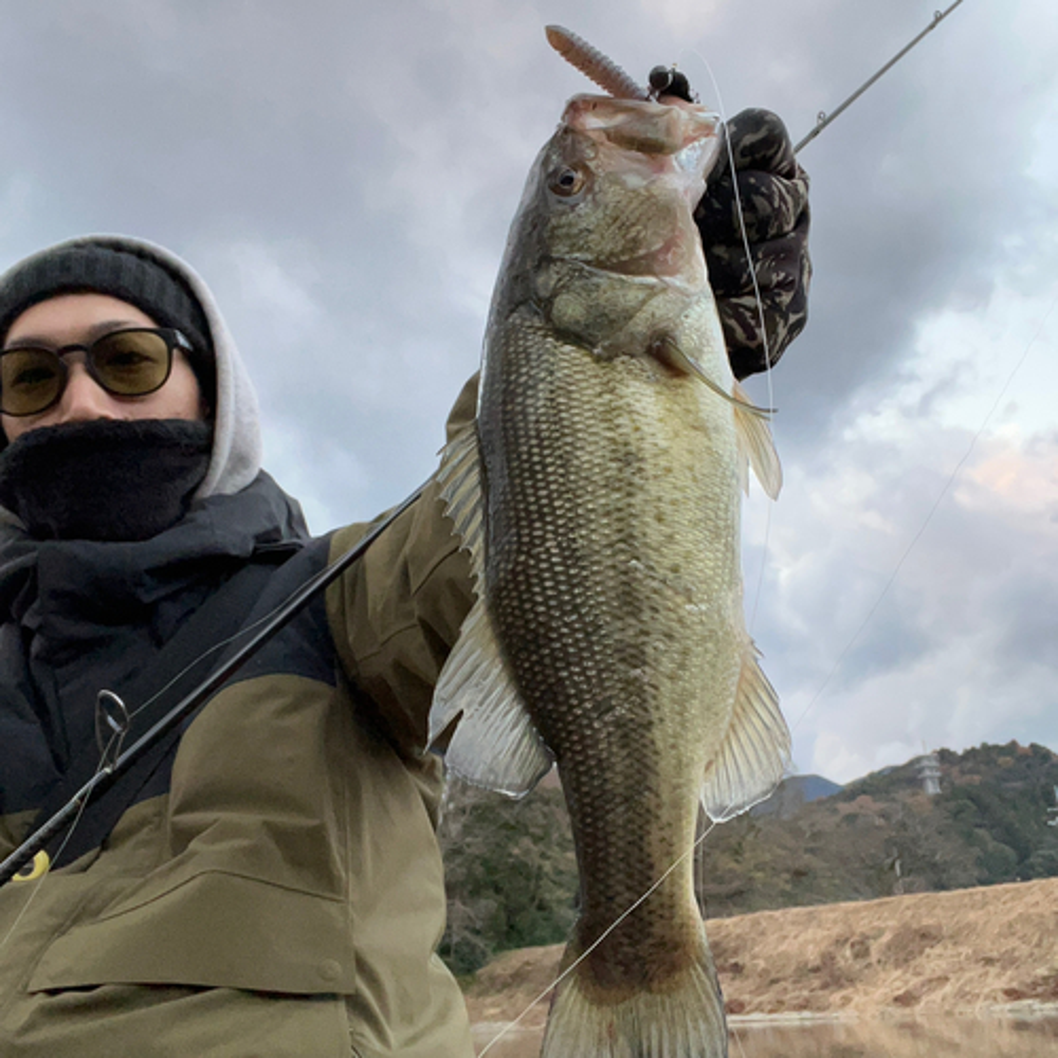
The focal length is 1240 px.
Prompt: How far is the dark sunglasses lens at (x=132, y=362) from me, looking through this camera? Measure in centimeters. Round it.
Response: Around 73 centimeters.

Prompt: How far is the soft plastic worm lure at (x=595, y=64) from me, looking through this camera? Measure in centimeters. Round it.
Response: Around 53 centimeters.

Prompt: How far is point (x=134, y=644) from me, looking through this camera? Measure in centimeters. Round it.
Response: Around 66 centimeters.

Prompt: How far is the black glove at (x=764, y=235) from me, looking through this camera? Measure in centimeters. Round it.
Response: Around 58 centimeters.

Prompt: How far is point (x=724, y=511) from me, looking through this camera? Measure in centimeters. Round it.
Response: Around 48 centimeters.

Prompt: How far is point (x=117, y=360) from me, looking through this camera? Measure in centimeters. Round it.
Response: Around 72 centimeters.

